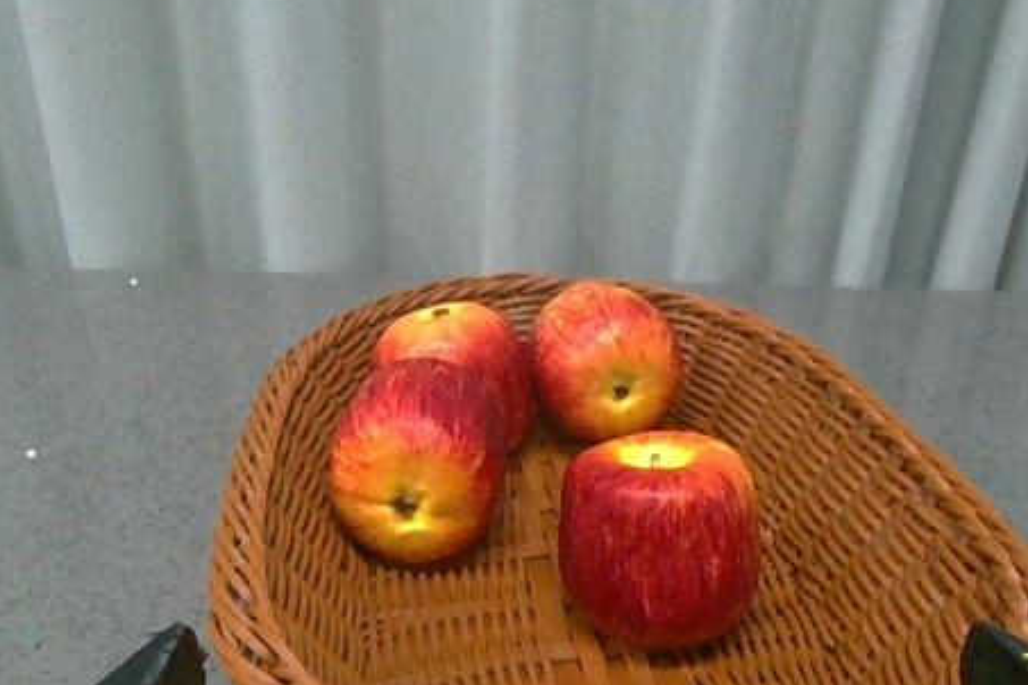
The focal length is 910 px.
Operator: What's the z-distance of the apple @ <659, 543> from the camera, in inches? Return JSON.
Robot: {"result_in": 10.6}
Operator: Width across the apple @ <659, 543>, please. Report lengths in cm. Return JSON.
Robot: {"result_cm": 6.3}
